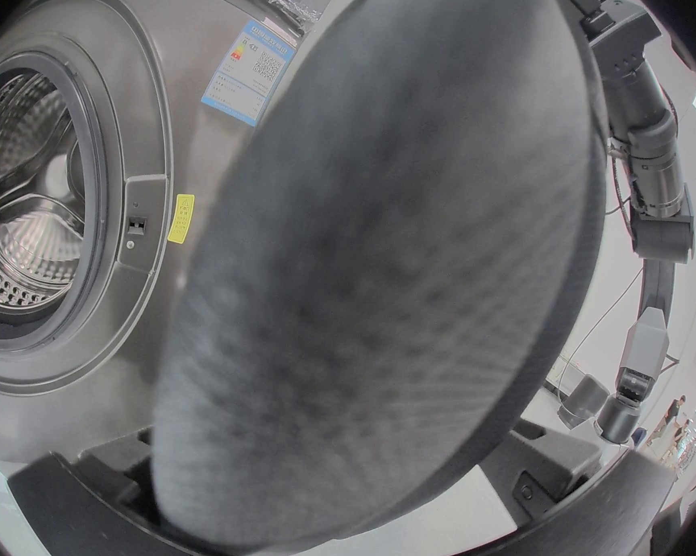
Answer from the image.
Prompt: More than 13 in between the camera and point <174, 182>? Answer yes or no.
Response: No

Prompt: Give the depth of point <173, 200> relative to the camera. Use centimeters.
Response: Approximately 16.6 cm

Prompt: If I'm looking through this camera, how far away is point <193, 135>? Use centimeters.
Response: Approximately 15.0 cm

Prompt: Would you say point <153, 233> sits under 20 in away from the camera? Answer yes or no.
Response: Yes

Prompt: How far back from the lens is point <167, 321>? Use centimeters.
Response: Approximately 21.0 cm

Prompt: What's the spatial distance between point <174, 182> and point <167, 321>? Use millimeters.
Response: Approximately 172 mm

